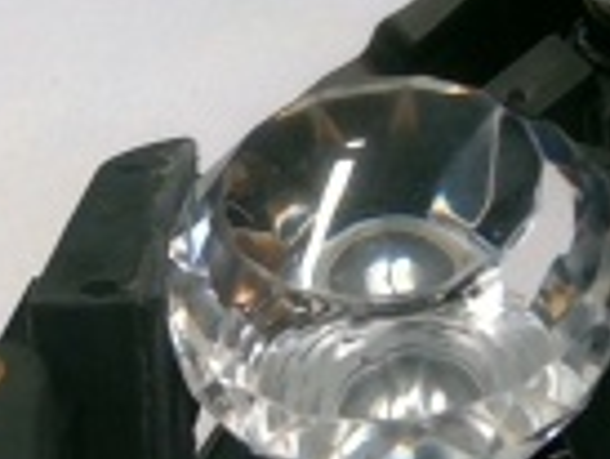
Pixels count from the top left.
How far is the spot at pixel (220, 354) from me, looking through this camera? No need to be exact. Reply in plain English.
I'd estimate 9 centimeters.
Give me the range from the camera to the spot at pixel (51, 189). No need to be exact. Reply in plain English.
Roughly 32 centimeters.
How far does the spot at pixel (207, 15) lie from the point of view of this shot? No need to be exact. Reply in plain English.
It's roughly 41 centimeters from the lens.
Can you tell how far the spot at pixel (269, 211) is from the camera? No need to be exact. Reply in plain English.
Depth: 9 centimeters.
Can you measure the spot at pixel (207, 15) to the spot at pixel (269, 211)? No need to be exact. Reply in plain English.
Straight line: 33 centimeters.
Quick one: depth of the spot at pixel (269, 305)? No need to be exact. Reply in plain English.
9 centimeters, roughly.
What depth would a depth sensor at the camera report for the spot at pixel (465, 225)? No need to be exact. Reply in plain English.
The camera is 9 centimeters from the spot at pixel (465, 225).
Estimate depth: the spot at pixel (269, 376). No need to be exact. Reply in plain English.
Maybe 8 centimeters.
